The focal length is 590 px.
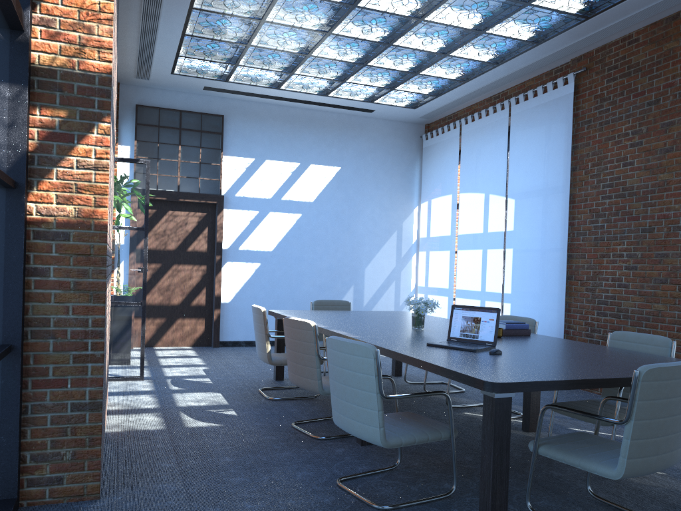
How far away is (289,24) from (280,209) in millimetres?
3705

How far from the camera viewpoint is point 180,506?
10.6 feet

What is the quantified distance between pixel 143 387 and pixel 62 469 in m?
3.09

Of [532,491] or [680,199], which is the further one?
[680,199]

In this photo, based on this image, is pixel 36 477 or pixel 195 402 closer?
pixel 36 477

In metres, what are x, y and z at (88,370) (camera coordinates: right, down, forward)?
(-1.38, 0.50, 3.23)

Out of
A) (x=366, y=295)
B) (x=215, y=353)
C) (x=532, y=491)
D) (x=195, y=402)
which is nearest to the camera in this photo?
(x=532, y=491)

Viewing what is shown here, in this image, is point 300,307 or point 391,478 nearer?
point 391,478

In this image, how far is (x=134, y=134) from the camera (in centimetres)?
898

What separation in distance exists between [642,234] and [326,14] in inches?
160

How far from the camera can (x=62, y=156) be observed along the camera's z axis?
3154 mm

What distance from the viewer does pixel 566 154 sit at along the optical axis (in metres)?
7.18

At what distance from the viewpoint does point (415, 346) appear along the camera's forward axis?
159 inches

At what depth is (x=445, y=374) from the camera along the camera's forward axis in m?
3.16

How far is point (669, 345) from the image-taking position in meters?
4.15

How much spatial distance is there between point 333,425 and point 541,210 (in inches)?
168

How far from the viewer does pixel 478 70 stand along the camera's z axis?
7795 mm

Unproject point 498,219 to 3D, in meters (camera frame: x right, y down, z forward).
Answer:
(2.26, -0.85, 8.43)

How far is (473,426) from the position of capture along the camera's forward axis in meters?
5.09

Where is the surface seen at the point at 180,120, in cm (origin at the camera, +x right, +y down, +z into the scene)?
(-248, -246, 914)

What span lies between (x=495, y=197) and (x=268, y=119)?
390cm

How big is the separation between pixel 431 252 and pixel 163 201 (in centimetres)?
451

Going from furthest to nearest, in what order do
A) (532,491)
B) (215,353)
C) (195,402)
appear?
(215,353)
(195,402)
(532,491)
